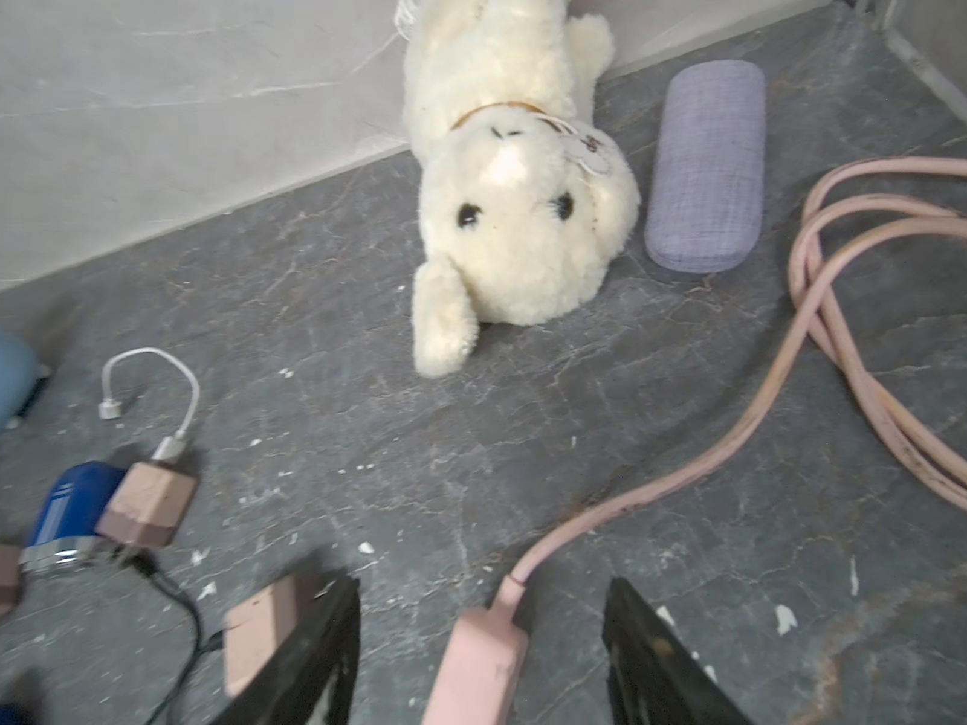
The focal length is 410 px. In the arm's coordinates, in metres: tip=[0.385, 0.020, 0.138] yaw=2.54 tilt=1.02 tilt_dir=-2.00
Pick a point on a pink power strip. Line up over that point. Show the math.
Pink power strip: pixel (473, 670)
Where the gripper would land: (558, 606)
Offset right in the picture: about -0.030 m
Offset up in the picture: about -0.022 m
Picture right, in the arm's axes = (cos(yaw), sin(yaw)) = (cos(2.54), sin(2.54)) = (-0.824, 0.566)
Picture up, in the arm's axes = (-sin(yaw), cos(yaw)) = (-0.566, -0.824)
Move = offset right * picture right + offset up * picture up = -0.030 * (-0.824, 0.566) + (-0.022) * (-0.566, -0.824) = (0.037, 0.001) m
New position = tip + move = (0.385, 0.020) + (0.037, 0.001) = (0.422, 0.021) m
Length of the move = sqrt(0.037^2 + 0.001^2) = 0.037 m
Lined up already (within 0.02 m)? 0.037 >= 0.02, so no
